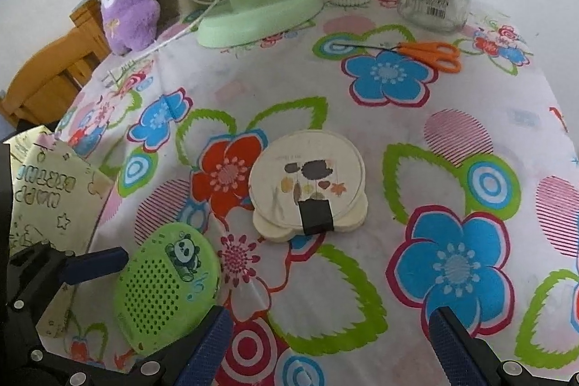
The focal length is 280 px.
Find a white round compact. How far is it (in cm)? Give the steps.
Pixel: (308, 182)
Edge pixels: (249, 191), (364, 176)
Apparent span = √((364 − 249)² + (191 − 176)²) = 116 px
True span ≈ 7.2 cm
Distance = focal length × true span / apparent span = 280 × 7.2 / 116 = 17.4 cm
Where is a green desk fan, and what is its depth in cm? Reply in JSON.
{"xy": [254, 17], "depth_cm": 25.1}
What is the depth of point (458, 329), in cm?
9.2
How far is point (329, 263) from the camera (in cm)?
15.7
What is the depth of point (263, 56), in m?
0.240
